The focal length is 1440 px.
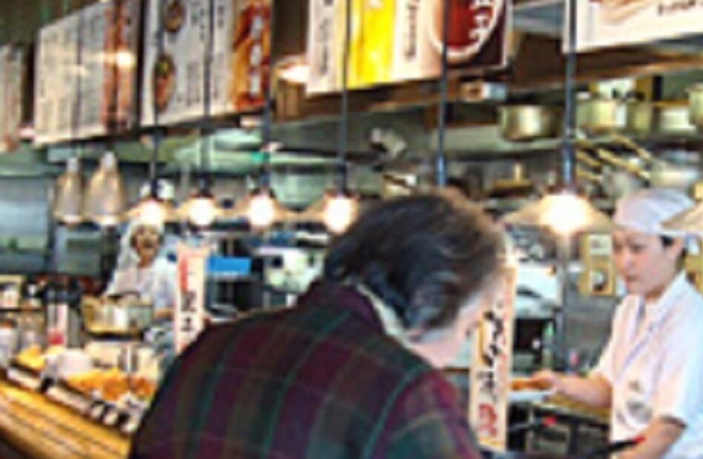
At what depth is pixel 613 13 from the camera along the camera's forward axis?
162 inches

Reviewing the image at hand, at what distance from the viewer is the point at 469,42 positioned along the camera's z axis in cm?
494

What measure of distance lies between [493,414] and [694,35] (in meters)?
1.31

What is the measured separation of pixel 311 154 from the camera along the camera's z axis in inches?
355

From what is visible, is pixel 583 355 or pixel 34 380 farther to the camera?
pixel 583 355

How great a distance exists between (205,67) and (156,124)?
0.81m

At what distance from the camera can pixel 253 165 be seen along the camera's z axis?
12.5 meters

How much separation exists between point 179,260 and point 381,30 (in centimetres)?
130

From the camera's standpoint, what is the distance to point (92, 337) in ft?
27.9

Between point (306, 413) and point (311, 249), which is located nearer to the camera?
point (306, 413)

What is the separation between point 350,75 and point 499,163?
4.90 m

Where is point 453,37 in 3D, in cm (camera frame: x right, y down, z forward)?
(36, -67, 505)

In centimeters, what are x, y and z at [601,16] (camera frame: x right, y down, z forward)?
(73, -62, 417)

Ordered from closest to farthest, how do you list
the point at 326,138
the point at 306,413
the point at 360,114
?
the point at 306,413
the point at 360,114
the point at 326,138

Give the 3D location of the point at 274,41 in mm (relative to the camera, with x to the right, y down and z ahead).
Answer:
(-360, -895, 6919)

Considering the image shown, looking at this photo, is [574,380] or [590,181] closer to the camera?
[574,380]

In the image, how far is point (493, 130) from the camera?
10063 mm

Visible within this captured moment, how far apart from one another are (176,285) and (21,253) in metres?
11.9

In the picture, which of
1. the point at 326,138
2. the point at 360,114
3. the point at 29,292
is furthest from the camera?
the point at 29,292

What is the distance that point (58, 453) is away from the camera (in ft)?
18.5

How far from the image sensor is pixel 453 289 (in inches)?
92.5

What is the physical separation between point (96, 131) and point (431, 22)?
14.8ft

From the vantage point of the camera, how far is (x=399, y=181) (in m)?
10.1
